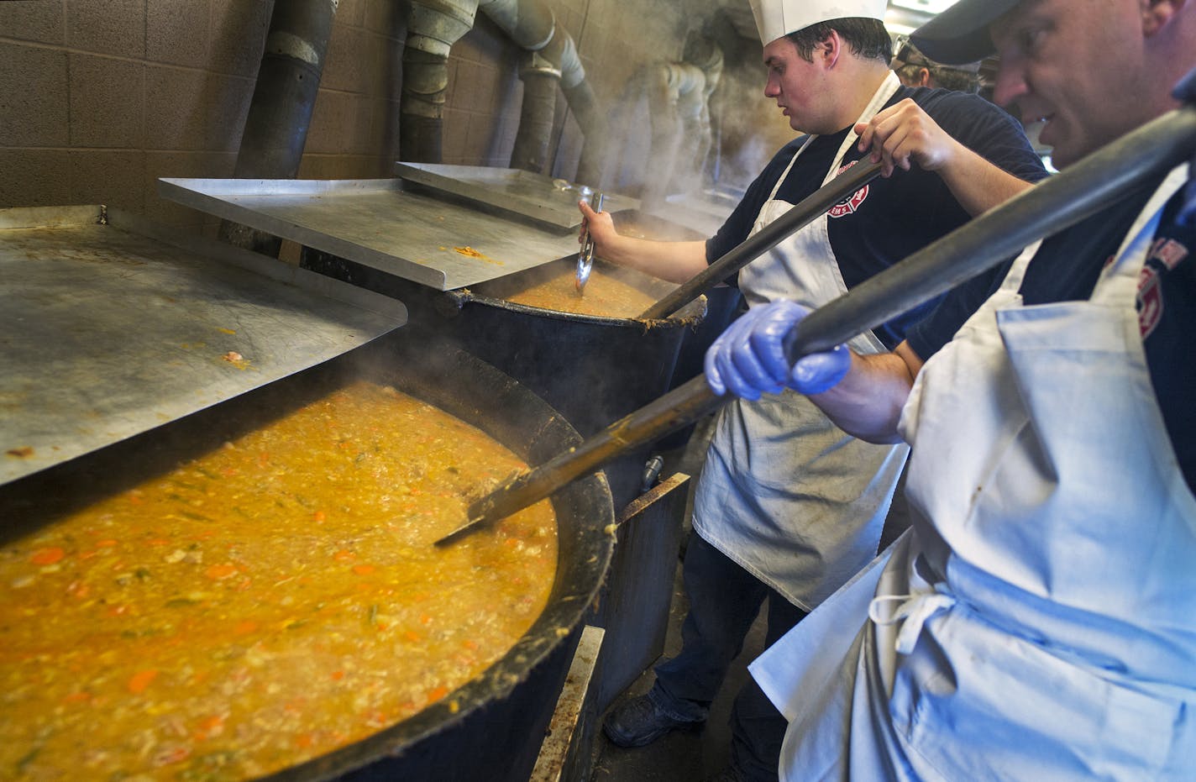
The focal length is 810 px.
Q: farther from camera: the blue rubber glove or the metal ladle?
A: metal ladle
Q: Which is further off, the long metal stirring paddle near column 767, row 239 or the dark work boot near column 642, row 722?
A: dark work boot
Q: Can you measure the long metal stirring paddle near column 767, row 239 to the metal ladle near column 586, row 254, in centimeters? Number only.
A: 72
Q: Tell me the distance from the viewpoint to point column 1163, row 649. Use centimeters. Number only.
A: 102
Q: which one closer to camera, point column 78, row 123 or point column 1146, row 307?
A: point column 1146, row 307
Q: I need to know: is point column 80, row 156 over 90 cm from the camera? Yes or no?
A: Yes
